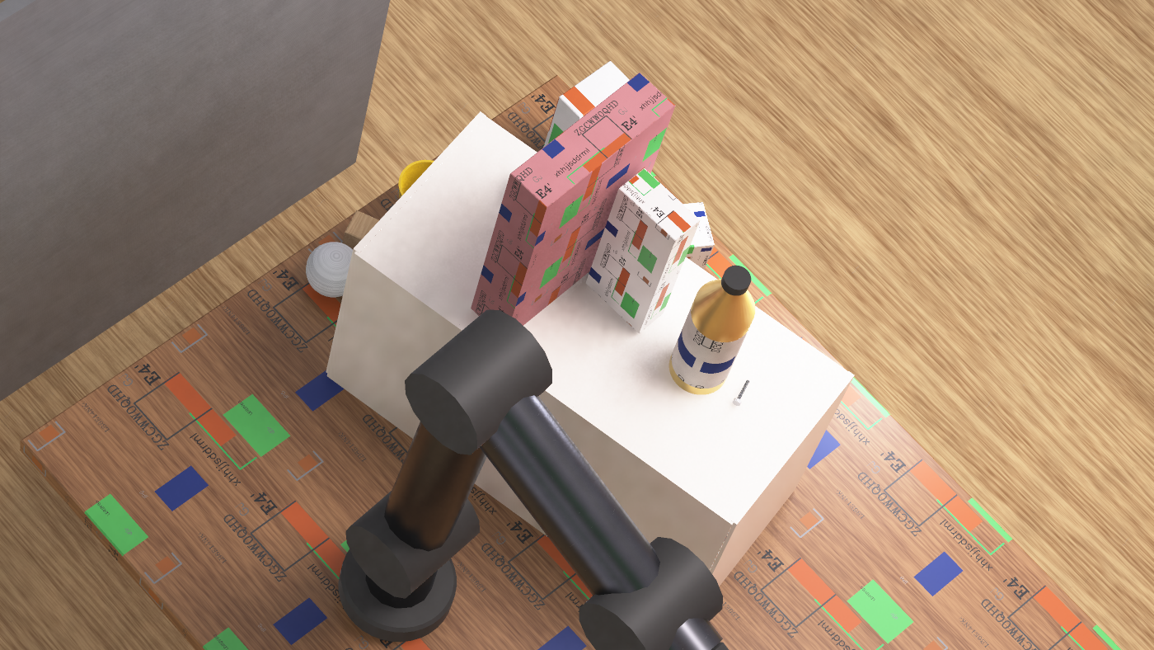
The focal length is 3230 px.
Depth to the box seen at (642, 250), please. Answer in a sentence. That's 3.50 m.
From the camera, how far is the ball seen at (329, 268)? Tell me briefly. Depth: 3.85 m.
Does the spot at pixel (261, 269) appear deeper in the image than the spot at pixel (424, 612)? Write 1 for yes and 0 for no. 1
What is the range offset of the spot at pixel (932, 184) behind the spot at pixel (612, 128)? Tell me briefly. Estimated 1.50 m.
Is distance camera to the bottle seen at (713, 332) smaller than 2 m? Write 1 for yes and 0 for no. 0
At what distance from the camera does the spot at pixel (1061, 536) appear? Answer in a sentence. The depth is 4.63 m.
